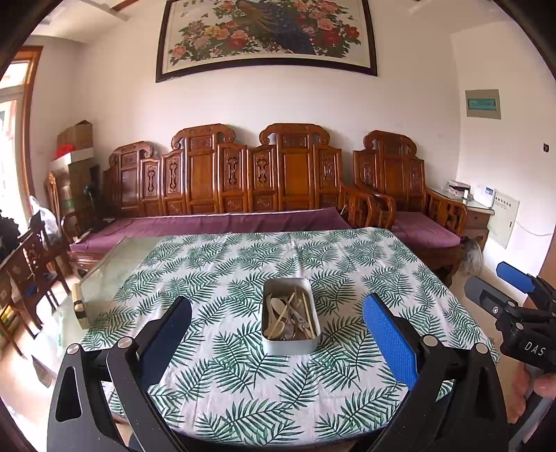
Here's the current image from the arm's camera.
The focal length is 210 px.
<question>Along the viewing direction, how far away is the point at column 114, row 283?</question>
<answer>58.4 cm.</answer>
<question>Tell me the distance from the viewpoint to the point at column 217, row 263.</question>
<answer>72.2 cm.</answer>
<question>How far is the point at column 230, row 410 from me, looking through this camera?</question>
<answer>27.9 cm.</answer>
<question>What distance separates the point at column 237, row 59 from the camera?</question>
<answer>118.2 cm.</answer>
<question>How far back from the lens is the point at column 224, row 311?</question>
<answer>52.1 cm.</answer>
<question>How far away from the viewer does the point at column 424, row 214 sit?</question>
<answer>150.6 cm.</answer>
<question>The point at column 282, row 365 closer than 70 cm to the lens?</question>
<answer>Yes.</answer>
